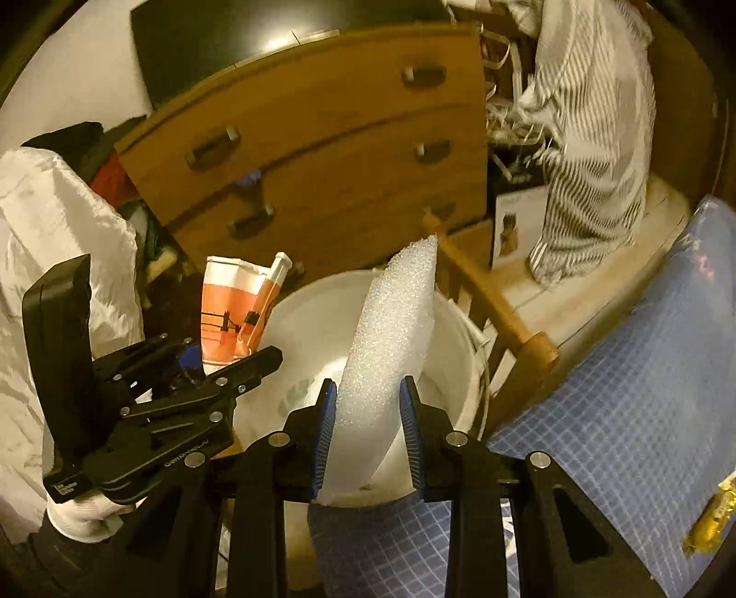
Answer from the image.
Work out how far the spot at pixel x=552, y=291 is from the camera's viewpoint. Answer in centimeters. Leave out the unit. 80.4
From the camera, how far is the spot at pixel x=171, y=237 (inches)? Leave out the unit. 19.5
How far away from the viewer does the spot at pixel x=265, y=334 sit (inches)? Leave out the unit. 11.4
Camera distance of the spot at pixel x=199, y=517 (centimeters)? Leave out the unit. 4.7
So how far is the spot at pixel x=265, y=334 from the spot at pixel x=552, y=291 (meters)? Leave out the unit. 0.898
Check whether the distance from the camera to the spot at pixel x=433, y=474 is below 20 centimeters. yes
